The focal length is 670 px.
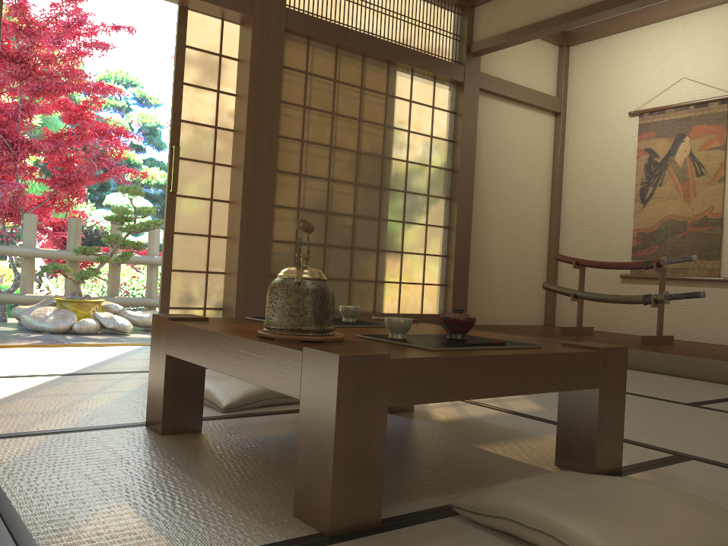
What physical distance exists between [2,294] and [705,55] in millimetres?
6436

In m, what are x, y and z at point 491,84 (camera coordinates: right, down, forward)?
(1.13, -1.68, 6.00)

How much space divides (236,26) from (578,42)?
11.6 feet

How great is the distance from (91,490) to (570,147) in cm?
600

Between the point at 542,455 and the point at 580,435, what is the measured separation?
20 cm

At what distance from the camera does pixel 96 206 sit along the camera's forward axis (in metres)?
10.1

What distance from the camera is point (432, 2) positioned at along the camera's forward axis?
5.66 metres

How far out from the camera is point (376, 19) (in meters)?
5.31

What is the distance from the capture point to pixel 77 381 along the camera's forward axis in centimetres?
279

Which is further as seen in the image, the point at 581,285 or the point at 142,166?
the point at 142,166

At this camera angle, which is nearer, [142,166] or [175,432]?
[175,432]

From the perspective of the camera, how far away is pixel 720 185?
544cm

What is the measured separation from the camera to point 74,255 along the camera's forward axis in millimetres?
6424

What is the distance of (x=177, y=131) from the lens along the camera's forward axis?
14.6 feet

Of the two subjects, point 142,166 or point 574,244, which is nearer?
point 574,244

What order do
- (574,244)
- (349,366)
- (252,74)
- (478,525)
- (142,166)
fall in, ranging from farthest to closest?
(142,166) → (574,244) → (252,74) → (478,525) → (349,366)

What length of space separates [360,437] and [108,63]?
1023cm

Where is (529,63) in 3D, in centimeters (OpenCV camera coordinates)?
(157, -199, 642)

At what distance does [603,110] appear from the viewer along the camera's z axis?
6341mm

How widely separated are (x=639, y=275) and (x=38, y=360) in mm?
4825

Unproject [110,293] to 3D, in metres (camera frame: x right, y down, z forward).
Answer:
(-2.55, 0.21, 6.75)

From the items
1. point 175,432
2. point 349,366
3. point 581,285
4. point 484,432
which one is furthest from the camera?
point 581,285

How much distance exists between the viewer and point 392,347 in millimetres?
1584
